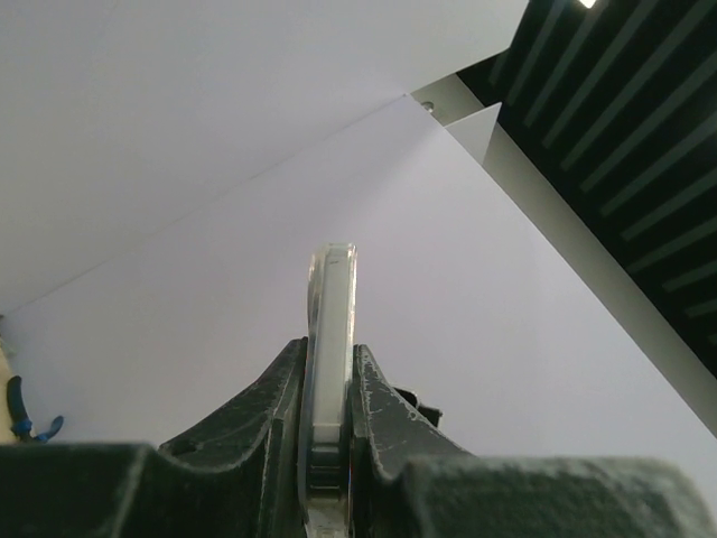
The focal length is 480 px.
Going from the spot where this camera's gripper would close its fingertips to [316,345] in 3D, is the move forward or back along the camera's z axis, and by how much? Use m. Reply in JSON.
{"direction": "back", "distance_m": 0.028}

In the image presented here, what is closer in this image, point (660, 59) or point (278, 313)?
point (278, 313)

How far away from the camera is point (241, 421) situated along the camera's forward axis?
84mm

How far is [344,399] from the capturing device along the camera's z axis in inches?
4.33

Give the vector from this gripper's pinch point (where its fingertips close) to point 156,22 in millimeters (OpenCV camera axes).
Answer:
(-242, -330, 445)

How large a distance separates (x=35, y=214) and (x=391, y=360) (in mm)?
618

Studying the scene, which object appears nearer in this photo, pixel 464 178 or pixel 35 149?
pixel 35 149

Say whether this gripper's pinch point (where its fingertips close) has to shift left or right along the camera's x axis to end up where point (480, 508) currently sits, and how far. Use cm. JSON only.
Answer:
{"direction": "right", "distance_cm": 1.7}

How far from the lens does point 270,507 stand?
0.073 m

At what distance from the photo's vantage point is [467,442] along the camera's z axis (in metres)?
0.803

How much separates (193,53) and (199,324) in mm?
458

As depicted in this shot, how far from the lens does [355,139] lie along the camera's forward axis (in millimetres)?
1017

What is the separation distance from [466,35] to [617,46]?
6.314 ft

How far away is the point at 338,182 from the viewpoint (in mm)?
981

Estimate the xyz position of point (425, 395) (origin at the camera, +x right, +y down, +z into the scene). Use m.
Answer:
(0.115, 0.217, 0.829)

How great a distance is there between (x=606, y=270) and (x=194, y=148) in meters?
2.644

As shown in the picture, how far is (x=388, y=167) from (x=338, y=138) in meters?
0.125

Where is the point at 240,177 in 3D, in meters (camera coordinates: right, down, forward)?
(-0.235, -0.181, 0.956)

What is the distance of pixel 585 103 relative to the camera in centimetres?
279.4

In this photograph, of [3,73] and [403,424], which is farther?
[3,73]

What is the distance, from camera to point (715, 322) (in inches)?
102.90

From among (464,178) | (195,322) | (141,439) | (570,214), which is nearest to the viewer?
(141,439)

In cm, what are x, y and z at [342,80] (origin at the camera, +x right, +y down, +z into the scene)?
(-3.0, -34.8, 89.0)

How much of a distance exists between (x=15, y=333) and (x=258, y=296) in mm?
450

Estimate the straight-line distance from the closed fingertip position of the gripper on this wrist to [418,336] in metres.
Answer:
0.735

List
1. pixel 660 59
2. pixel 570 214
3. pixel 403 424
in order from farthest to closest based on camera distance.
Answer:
pixel 570 214
pixel 660 59
pixel 403 424

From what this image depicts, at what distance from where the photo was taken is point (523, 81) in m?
2.996
